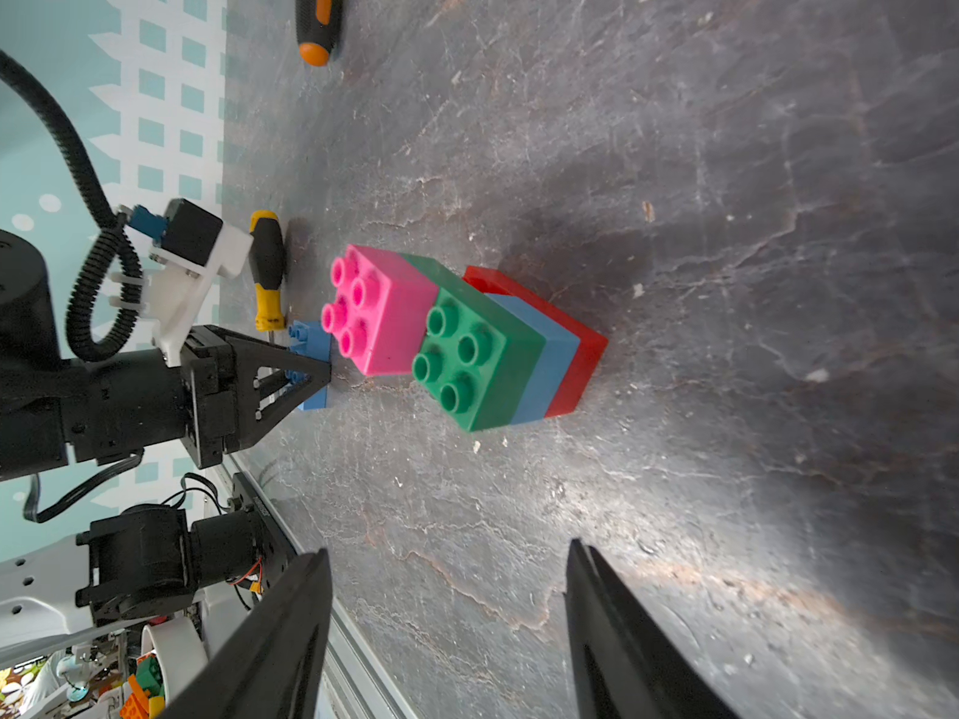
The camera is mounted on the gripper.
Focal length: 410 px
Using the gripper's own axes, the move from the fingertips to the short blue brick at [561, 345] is 38 mm right, 31 mm up and 56 mm forward.
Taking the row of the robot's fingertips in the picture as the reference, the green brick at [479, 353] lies above it.
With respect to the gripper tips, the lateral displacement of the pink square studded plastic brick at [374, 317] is 22 mm left.
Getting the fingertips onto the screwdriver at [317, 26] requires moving 92 mm left, 153 mm up and 299 mm forward.
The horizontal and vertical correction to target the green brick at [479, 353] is 10 mm right and 36 mm up.
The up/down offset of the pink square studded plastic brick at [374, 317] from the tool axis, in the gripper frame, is 39 mm up.
